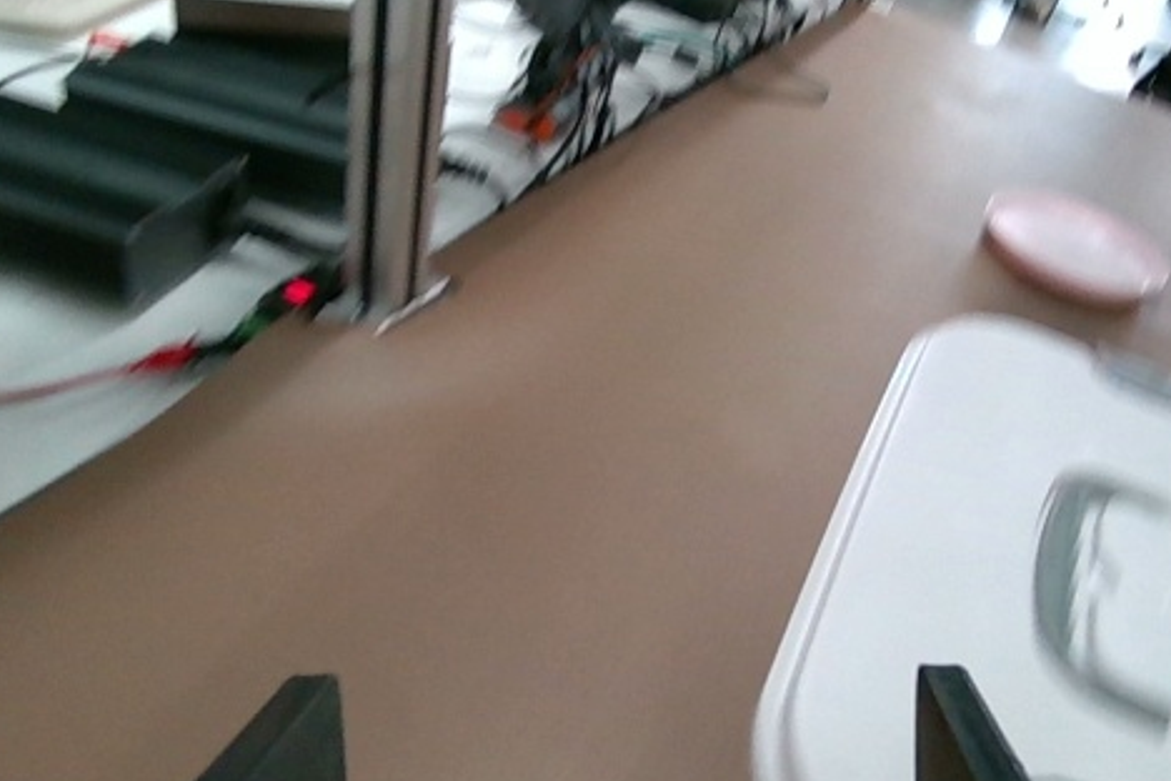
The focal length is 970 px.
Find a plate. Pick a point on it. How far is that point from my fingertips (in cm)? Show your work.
Where the fingertips would meet: at (635, 690), depth: about 16.4 cm
Plate: at (1057, 239), depth: about 94.9 cm
Ahead = object depth - fingertip depth = 94.9 - 16.4 = 78.5 cm
Right of the fingertips: about 36.5 cm
Down from the fingertips: about -14.5 cm
Distance = sqrt(ahead^2 + right^2 + down^2) = sqrt(78.5^2 + 36.5^2 + (-14.5)^2) = 87.8 cm
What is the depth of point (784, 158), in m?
1.007
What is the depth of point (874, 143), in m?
1.104
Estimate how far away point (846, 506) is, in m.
0.360
